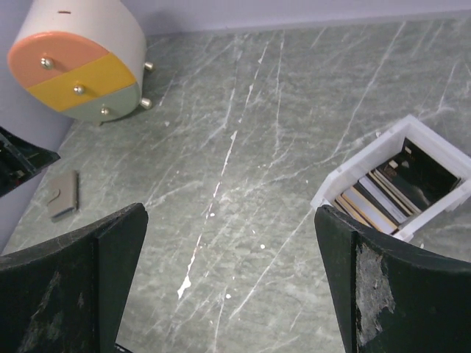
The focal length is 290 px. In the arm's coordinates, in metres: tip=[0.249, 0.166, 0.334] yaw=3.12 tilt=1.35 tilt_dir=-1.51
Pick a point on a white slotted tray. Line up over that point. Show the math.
White slotted tray: pixel (353, 171)
Going straight down, the gripper lands at: (318, 276)
Gap right in the picture ≈ 0.071 m
Gap up in the picture ≈ 0.134 m
Picture right, in the arm's axes = (cos(yaw), sin(yaw)) = (cos(3.12), sin(3.12)) = (-1.000, 0.022)
Picture up, in the arm's axes = (-sin(yaw), cos(yaw)) = (-0.022, -1.000)
Move = gap right × picture right + gap up × picture up = 0.071 × (-1.000, 0.022) + 0.134 × (-0.022, -1.000) = (-0.074, -0.132) m
Target = tip + move = (0.249, 0.166) + (-0.074, -0.132) = (0.175, 0.034) m
Distance to move = √((-0.074)² + (-0.132)²) = 0.151 m
Lined up to begin with (within 0.02 m)? 0.151 ≥ 0.02, so no
